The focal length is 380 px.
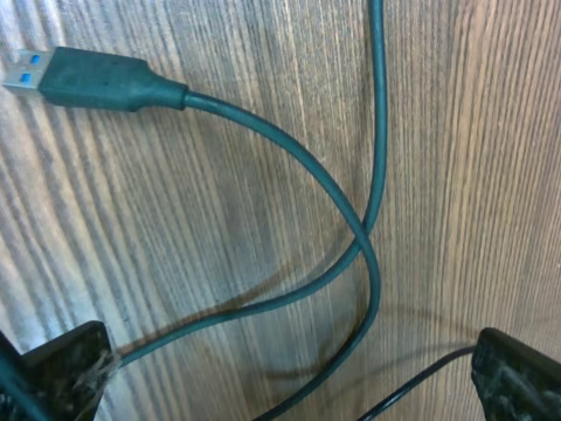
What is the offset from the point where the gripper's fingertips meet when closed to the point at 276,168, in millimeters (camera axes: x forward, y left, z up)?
(41, 4, 49)

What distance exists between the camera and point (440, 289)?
0.177 meters

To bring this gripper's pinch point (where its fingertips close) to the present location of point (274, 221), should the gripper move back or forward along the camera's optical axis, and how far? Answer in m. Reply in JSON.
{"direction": "forward", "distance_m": 0.050}

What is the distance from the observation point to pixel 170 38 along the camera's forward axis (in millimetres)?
113

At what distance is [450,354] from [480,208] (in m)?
0.085

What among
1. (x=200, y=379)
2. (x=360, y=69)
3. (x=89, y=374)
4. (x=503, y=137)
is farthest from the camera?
(x=200, y=379)

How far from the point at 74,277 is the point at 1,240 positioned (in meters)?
0.025

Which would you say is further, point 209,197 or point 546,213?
point 546,213

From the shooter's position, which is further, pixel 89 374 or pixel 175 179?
pixel 175 179

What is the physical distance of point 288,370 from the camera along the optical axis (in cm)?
17.8

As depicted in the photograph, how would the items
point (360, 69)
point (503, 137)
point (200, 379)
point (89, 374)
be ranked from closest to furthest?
point (89, 374) → point (360, 69) → point (503, 137) → point (200, 379)

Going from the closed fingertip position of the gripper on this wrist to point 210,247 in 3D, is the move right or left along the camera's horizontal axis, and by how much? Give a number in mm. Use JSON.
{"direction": "left", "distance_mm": 29}

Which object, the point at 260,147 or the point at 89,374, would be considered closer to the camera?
the point at 89,374

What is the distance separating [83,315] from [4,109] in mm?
77

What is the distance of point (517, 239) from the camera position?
0.174 meters

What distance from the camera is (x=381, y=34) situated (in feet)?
0.400

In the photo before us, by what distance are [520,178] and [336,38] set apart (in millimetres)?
103

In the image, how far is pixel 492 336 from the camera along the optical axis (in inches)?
3.44

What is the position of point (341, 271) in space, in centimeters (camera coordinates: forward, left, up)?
(16.1, -2.6, -2.6)

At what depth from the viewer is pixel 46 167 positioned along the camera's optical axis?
12.2 cm

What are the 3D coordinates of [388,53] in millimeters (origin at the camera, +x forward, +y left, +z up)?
(127, -37, 53)

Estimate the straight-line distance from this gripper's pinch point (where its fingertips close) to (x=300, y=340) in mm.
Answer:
82

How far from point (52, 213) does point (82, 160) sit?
2.2cm

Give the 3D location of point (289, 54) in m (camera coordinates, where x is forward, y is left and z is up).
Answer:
(0.121, -0.003, 0.050)

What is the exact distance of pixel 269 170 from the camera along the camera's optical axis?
0.136 m

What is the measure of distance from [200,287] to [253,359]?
47mm

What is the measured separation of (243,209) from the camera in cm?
14.0
